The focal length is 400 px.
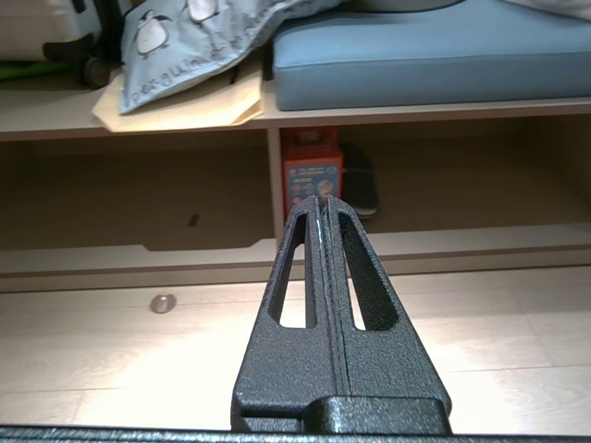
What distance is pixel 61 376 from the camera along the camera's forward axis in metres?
0.793

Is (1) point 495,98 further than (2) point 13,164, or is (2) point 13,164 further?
(2) point 13,164

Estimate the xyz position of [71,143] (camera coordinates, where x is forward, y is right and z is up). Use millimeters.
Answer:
(1213, -687, 239)

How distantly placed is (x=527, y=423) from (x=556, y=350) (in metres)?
0.185

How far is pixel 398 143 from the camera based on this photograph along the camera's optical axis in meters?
1.246

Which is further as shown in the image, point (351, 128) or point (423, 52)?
point (351, 128)

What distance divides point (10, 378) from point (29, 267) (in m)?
0.246

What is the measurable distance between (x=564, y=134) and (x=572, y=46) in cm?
51.4

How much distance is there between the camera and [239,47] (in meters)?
0.734

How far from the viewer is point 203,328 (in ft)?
2.864

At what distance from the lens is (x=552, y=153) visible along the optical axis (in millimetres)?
1160

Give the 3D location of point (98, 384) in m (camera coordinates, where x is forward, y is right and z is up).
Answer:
(0.781, -0.392, -0.325)

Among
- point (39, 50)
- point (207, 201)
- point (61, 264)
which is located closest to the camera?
point (39, 50)

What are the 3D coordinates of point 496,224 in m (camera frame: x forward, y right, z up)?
(0.991, 0.491, -0.008)

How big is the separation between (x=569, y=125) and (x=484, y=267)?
479mm

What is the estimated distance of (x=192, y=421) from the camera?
72.4 cm

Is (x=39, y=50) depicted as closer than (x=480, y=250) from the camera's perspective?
Yes

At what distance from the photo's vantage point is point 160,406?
751mm

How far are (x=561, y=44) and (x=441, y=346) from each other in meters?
0.593

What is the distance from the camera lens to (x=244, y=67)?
0.804m

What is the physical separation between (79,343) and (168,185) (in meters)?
0.472

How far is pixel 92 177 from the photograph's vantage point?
115.5 centimetres

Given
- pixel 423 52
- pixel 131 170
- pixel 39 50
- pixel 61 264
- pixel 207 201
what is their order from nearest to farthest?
pixel 423 52 → pixel 39 50 → pixel 61 264 → pixel 207 201 → pixel 131 170
